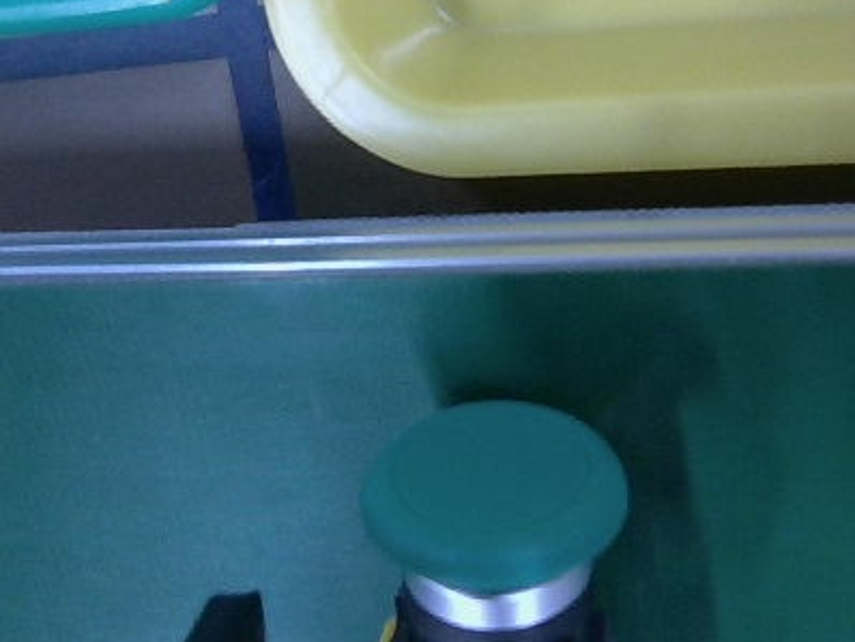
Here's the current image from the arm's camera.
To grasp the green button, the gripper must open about 3.9 cm.
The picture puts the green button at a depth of 14.5 cm.
